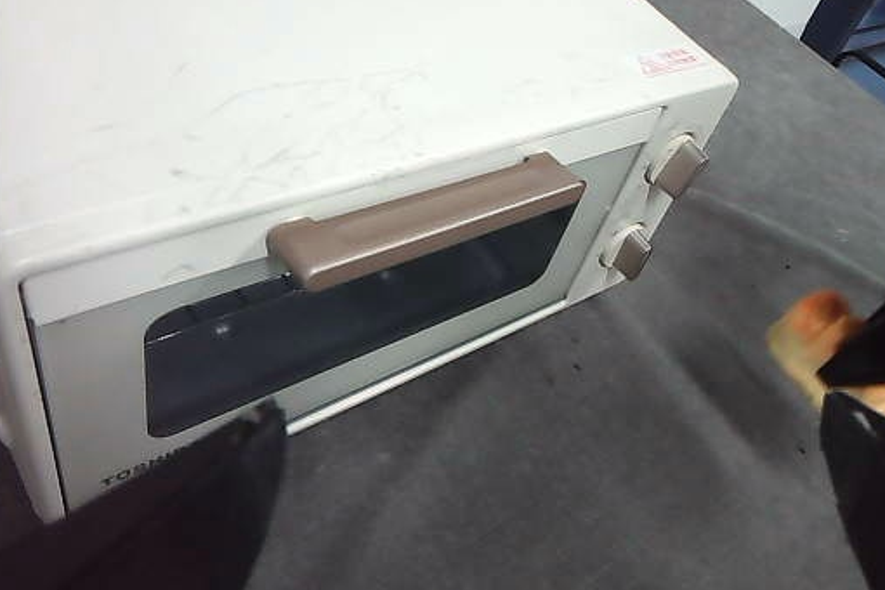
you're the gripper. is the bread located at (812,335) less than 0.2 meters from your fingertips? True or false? False
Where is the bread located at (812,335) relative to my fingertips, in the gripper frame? Right 0.145 meters, down 0.143 meters, forward 0.296 meters
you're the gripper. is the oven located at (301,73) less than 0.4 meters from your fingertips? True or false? True
